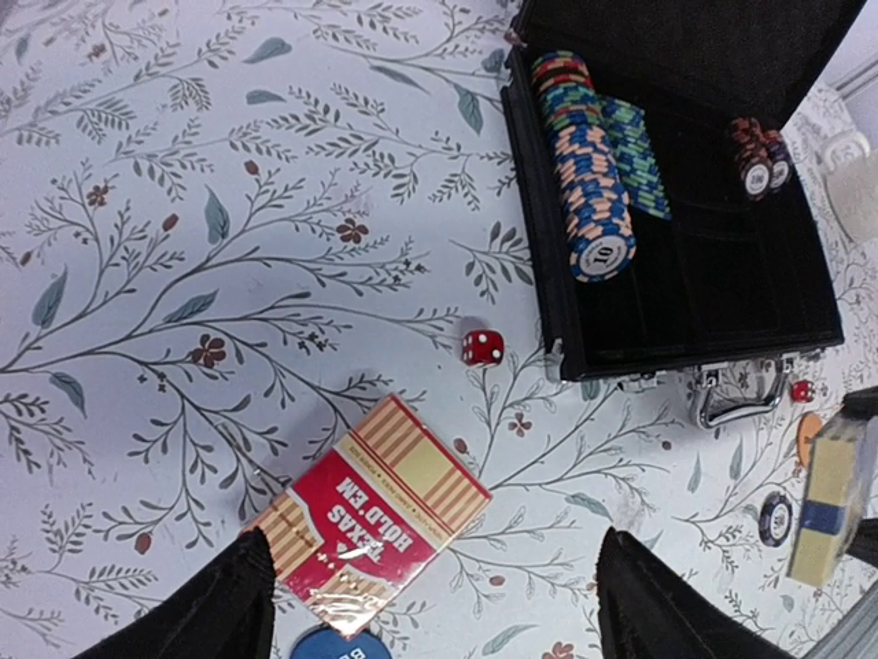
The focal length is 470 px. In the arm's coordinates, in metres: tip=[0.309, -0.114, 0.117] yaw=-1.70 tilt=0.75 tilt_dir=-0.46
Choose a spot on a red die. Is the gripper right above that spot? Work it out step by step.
Red die: pixel (482, 348)
Where the gripper would land: (370, 506)
Gap right in the image ≈ 0.051 m
Gap up in the image ≈ 0.070 m
Image right, in the arm's axes = (cos(yaw), sin(yaw)) = (cos(-1.70), sin(-1.70)) = (-0.129, -0.992)
Image up, in the arm's axes = (-sin(yaw), cos(yaw)) = (0.992, -0.129)
Move = gap right × image right + gap up × image up = 0.051 × (-0.129, -0.992) + 0.070 × (0.992, -0.129) = (0.063, -0.060) m
Goal = tip + move = (0.309, -0.114) + (0.063, -0.060) = (0.372, -0.174) m
Distance to move = √(0.063² + (-0.060)²) = 0.087 m
Lined up (within 0.02 m)? 0.087 ≥ 0.02, so no
